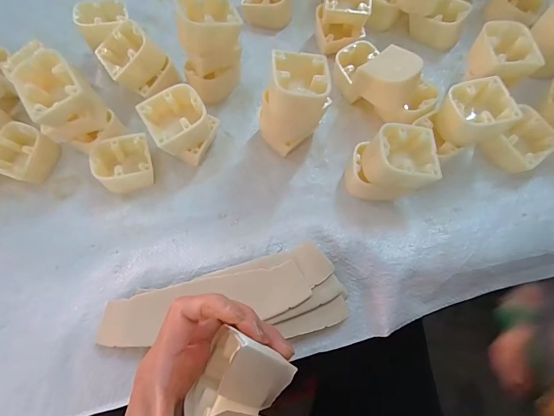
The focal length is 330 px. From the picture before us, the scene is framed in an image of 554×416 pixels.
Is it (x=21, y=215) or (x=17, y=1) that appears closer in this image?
(x=21, y=215)

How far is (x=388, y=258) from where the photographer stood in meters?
0.293

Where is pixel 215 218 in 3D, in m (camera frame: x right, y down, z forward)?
(-0.062, 0.010, 0.332)

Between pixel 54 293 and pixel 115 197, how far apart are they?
105mm

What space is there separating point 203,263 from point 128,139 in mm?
157

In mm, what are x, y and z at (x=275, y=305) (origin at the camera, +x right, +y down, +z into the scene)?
(-1, 84, 280)

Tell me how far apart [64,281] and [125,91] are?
0.751ft

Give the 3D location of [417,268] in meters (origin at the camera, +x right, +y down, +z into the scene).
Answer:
(0.125, 0.054, 0.291)

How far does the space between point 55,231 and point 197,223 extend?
0.144m

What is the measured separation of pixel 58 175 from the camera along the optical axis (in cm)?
36.1

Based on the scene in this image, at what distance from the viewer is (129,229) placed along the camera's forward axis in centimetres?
33.1

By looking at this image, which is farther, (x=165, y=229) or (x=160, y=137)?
(x=165, y=229)

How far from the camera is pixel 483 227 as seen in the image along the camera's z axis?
0.303m

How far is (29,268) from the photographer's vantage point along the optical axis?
323mm

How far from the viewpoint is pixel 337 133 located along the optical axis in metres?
0.362

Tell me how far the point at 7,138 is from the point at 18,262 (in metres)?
0.133

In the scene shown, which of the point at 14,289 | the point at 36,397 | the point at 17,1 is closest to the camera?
the point at 36,397

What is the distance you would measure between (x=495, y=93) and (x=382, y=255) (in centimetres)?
18.5

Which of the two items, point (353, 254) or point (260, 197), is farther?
point (260, 197)

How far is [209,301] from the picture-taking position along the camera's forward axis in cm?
18.2

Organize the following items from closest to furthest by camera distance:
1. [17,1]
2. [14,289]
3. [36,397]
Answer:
[36,397] < [14,289] < [17,1]

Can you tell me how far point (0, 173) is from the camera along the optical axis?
1.138 feet

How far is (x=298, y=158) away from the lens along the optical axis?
353 millimetres
